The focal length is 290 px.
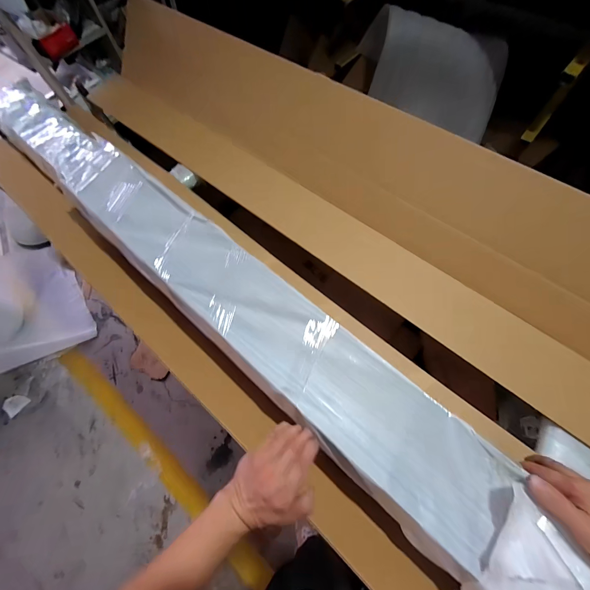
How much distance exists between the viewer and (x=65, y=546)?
1.270m

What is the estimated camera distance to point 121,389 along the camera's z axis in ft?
4.995

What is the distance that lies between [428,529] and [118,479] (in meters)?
1.512

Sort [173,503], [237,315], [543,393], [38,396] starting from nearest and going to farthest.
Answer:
[237,315]
[543,393]
[173,503]
[38,396]

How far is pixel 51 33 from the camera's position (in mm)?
1149

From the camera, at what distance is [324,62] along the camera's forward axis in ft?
5.595

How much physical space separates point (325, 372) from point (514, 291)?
0.499m

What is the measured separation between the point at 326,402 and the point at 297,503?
13.3 cm

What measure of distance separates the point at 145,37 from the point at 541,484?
153.2 cm

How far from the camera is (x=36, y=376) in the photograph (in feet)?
5.206

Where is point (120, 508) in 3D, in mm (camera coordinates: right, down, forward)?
(-763, 935, 1288)

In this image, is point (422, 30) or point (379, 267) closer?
point (379, 267)

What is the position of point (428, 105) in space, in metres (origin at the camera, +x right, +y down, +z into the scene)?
(0.572, -0.807, 1.256)

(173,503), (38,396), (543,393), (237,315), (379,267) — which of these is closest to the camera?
(237,315)

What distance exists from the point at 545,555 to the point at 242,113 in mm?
1073

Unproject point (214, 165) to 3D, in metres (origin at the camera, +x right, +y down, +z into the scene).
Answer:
(-0.240, -0.386, 0.874)

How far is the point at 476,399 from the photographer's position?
1041mm

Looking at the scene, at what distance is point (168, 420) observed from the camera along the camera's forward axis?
144.4cm

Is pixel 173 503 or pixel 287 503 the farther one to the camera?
pixel 173 503

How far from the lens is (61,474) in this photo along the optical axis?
4.551ft

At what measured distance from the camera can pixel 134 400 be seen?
1463 mm

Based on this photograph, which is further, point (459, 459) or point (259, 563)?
point (259, 563)

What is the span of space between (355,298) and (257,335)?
907 millimetres
